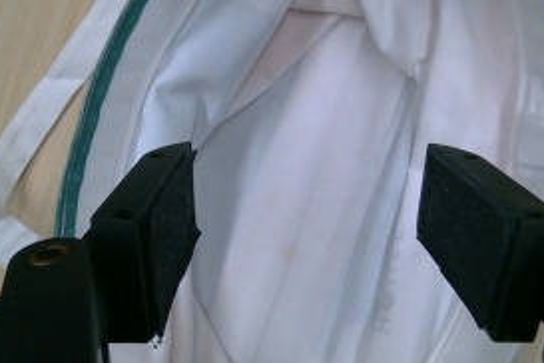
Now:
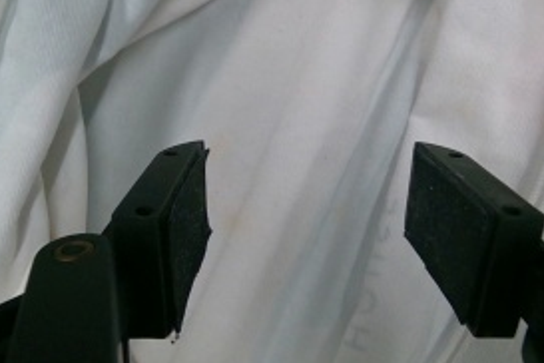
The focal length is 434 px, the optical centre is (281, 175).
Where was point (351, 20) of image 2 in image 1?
[362, 101]
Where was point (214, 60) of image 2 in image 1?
[266, 137]
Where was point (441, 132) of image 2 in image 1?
hidden
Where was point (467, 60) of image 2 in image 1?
[442, 131]
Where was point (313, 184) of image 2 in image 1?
[345, 221]
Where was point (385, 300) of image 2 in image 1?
[400, 299]
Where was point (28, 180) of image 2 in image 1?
hidden
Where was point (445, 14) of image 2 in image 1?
[424, 101]
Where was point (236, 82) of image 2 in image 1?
[283, 152]
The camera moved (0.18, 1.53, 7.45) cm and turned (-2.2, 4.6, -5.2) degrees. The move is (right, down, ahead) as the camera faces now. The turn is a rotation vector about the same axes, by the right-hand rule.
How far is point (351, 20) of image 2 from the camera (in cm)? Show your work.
Match in image 1: (362, 101)
Lens distortion: small
Without the rotation = (362, 101) rotated by (2.2, -4.6, 5.2) degrees = (334, 91)
Disparity in y = 91 - 20 = 71 px
Pixels from centre = 91 - 175 = -84 px
Depth = (focal length * move down - pixels from centre * move ahead) / disparity = (434 * 1.53 - (-84) * 7.45) / 71 = (664.02 - (-625.8)) / 71 = 1289.82 / 71 = 18.2 cm
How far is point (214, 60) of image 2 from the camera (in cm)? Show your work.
Match in image 1: (266, 137)
Lens distortion: small
Without the rotation = (266, 137) rotated by (2.2, -4.6, 5.2) degrees = (235, 117)
Disparity in y = 117 - 60 = 57 px
Pixels from centre = 117 - 175 = -58 px
Depth = (focal length * move down - pixels from centre * move ahead) / disparity = (434 * 1.53 - (-58) * 7.45) / 57 = (664.02 - (-432.1)) / 57 = 1096.12 / 57 = 19.2 cm
